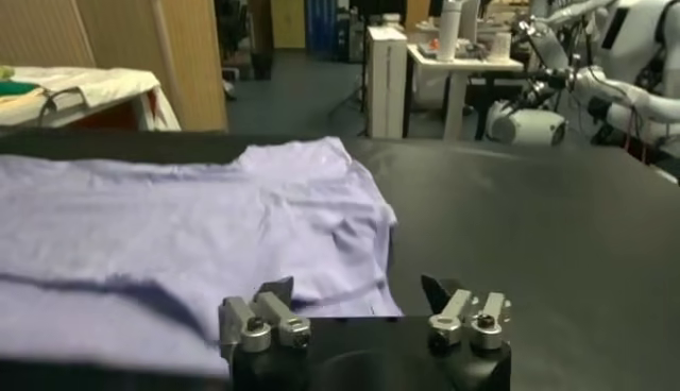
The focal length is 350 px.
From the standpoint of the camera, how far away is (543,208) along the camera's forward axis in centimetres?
33.0

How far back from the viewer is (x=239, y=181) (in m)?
0.355

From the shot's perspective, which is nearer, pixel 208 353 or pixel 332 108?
pixel 208 353

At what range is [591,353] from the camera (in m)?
0.209

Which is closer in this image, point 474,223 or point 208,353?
point 208,353

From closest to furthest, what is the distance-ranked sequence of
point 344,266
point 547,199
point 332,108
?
point 344,266 < point 547,199 < point 332,108

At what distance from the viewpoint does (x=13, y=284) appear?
24.5 cm

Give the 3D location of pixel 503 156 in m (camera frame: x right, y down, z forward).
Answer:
(0.190, -0.053, 0.413)

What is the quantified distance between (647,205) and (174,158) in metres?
0.500

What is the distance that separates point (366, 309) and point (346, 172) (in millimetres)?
168

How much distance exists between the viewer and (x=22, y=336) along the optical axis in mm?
212

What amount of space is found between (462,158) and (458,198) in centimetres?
8.4

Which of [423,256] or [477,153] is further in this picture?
[477,153]

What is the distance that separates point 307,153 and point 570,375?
1.015 ft

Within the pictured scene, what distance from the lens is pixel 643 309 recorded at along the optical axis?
23.5 cm

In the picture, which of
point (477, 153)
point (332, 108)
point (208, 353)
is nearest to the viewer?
point (208, 353)

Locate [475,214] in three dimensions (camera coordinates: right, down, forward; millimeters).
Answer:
(123, 12, 322)

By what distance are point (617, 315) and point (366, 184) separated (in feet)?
0.724

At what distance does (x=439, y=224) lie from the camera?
311mm

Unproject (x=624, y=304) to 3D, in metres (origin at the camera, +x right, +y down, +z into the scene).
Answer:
(0.194, 0.071, 0.239)

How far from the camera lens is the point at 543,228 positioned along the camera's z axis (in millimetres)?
305

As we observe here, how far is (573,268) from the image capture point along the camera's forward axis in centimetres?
26.7

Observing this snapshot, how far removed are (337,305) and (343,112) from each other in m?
2.684
